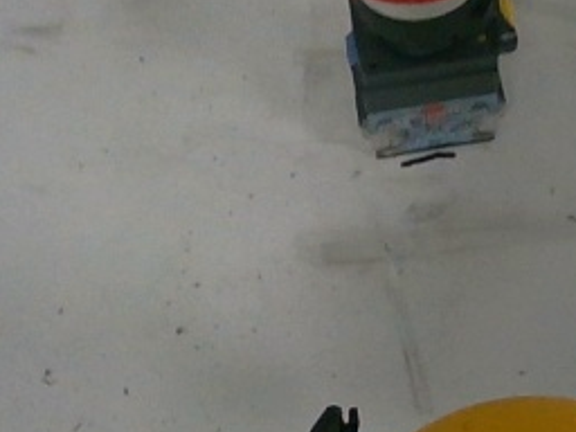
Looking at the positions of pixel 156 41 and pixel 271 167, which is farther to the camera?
pixel 156 41

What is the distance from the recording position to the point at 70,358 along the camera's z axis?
234 millimetres

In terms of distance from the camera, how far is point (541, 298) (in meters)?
0.217

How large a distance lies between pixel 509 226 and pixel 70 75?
13.3cm

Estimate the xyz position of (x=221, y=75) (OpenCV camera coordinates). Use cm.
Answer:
(-1.8, -4.0, 25.8)

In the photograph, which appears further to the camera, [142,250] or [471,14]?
[142,250]

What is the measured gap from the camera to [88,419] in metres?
0.227

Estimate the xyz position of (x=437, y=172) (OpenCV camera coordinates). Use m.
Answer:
(0.040, -0.012, 0.235)

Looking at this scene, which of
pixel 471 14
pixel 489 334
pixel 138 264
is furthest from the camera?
pixel 138 264

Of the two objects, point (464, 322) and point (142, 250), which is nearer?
point (464, 322)

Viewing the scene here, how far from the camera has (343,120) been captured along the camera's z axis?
24.6 cm

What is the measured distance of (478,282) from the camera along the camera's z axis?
22.2 cm

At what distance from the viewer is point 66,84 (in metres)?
0.266

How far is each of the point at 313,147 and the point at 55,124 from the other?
2.93 inches

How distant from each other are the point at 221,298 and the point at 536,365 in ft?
0.265

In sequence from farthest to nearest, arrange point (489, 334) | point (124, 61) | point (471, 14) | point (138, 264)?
point (124, 61) → point (138, 264) → point (489, 334) → point (471, 14)

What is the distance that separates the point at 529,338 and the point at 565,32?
89 mm

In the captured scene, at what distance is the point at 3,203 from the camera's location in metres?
0.255

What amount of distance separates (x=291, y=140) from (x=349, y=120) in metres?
0.017

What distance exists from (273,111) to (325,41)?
0.085 feet

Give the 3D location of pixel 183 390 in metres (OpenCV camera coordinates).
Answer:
(-0.025, 0.043, 0.225)

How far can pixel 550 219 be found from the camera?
0.736 feet

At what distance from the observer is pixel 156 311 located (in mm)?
234
